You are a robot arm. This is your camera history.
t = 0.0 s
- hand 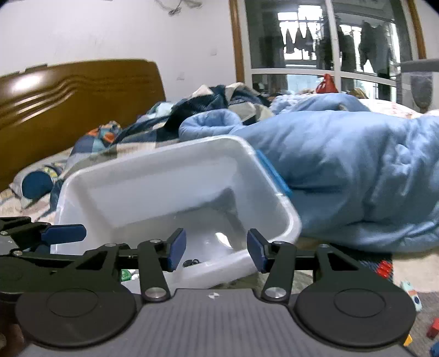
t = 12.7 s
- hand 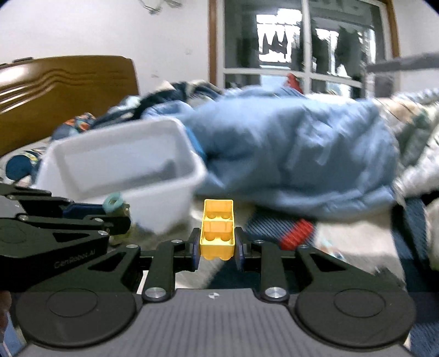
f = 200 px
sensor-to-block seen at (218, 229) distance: 0.131 m.
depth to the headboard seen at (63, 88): 0.994 m.
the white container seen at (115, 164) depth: 0.394 m.
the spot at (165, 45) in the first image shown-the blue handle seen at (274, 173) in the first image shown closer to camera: The blue handle seen at (274, 173) in the first image shown.
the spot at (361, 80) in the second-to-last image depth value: 1.767 m.
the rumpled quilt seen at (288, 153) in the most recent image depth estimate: 0.355 m.
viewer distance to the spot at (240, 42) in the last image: 2.135 m.
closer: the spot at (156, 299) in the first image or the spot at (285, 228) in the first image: The spot at (156, 299) in the first image.
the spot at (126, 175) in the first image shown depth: 0.276 m.
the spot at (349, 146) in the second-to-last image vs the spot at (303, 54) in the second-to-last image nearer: The spot at (349, 146) in the second-to-last image.
